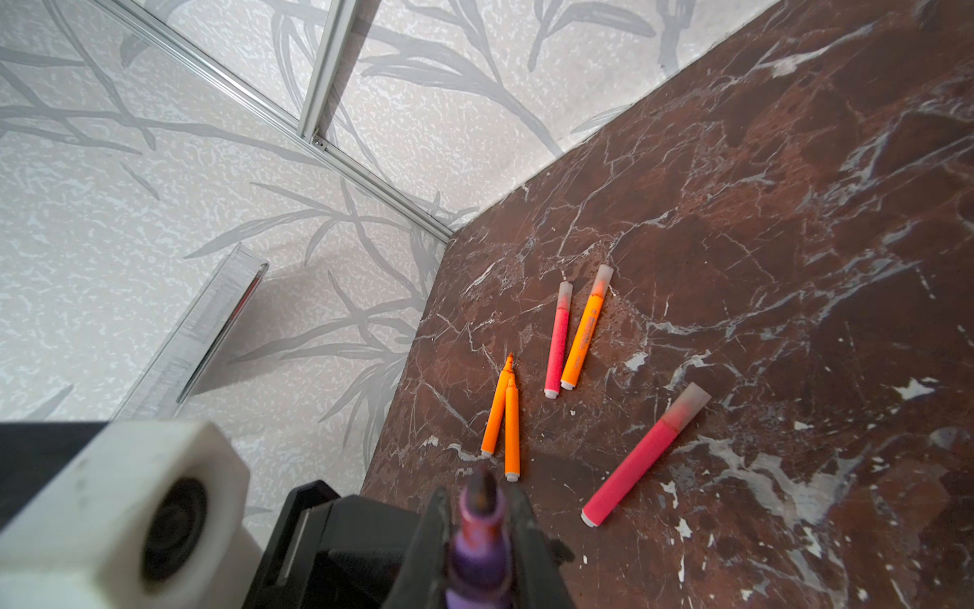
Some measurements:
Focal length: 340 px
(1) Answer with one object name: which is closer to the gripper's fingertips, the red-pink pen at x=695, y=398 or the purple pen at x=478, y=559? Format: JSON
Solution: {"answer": "purple pen"}
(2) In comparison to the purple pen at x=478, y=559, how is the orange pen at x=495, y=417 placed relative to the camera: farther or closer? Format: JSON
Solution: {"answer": "farther"}
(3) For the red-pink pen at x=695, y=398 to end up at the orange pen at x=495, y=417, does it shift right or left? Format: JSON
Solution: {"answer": "left"}
